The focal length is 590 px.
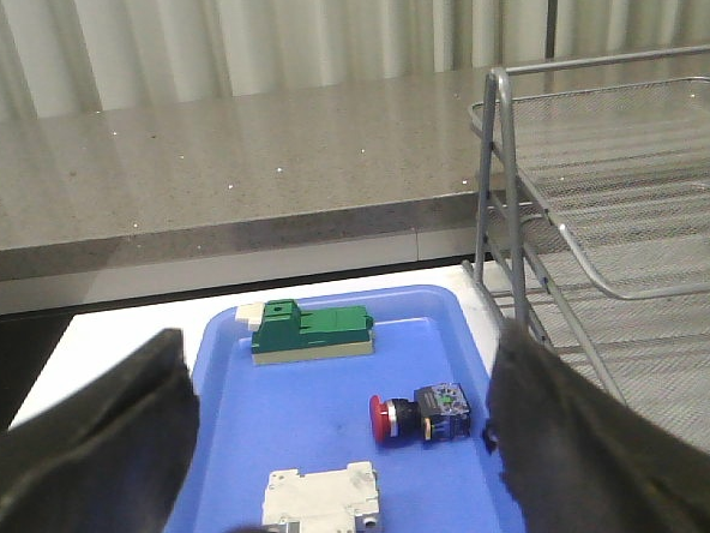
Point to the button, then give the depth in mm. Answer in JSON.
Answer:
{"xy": [419, 414], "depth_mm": 477}

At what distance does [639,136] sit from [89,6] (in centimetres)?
101.8

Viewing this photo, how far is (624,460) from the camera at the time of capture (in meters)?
0.075

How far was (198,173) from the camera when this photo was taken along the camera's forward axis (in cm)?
82.3

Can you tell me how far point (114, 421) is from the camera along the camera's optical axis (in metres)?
0.083

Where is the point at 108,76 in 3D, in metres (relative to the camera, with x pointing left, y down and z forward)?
(0.500, -0.386, 1.179)

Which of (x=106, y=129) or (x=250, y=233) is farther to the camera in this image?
(x=106, y=129)

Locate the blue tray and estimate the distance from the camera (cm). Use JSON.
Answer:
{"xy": [324, 457], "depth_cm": 48.0}

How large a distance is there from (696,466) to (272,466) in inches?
17.39

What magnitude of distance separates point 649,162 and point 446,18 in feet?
2.534

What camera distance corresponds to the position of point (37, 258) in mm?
675

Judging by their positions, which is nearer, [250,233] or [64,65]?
[250,233]

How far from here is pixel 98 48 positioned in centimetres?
114.9

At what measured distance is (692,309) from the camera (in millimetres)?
583

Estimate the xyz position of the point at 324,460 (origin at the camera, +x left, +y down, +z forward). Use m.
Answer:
(0.024, 0.154, 0.479)

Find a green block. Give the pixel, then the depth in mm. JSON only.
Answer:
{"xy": [313, 329], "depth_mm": 576}

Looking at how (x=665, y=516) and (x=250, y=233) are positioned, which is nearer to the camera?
(x=665, y=516)

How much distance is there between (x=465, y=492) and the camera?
43.9 cm

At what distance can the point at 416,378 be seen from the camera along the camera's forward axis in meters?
0.549

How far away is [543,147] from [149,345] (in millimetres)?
566
